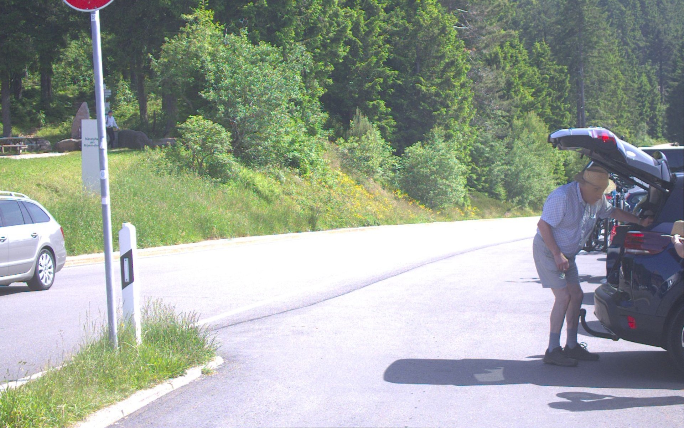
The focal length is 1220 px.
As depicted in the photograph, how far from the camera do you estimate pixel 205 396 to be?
8.78m

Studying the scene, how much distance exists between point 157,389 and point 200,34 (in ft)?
172

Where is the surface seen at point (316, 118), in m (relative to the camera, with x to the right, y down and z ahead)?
(-1.16, -4.59, 61.73)

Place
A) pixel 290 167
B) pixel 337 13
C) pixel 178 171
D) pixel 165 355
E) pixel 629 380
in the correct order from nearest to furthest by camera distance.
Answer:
1. pixel 165 355
2. pixel 629 380
3. pixel 178 171
4. pixel 290 167
5. pixel 337 13

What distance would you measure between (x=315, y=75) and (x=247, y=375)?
52.2 m

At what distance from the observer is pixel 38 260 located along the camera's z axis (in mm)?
17629

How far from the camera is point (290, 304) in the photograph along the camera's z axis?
15.5 m

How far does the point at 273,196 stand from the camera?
48358mm

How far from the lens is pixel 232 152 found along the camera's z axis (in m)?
47.0

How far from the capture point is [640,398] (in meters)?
8.72

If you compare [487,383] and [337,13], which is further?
[337,13]

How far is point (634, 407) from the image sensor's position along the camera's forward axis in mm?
8415

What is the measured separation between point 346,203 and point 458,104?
83.3ft

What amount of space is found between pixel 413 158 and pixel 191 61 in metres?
29.2

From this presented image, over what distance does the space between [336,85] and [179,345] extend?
65987 mm

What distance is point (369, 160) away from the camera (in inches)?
2573

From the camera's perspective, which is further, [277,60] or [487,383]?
[277,60]

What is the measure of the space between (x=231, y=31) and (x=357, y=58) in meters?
23.1

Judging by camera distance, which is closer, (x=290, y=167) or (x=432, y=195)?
(x=290, y=167)

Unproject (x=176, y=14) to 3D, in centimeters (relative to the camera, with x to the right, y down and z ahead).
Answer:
(-856, -1014, 6406)

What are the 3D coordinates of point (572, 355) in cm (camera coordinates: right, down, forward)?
(193, 120, 1012)

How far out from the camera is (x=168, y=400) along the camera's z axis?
8460mm

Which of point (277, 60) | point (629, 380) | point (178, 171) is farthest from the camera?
point (277, 60)
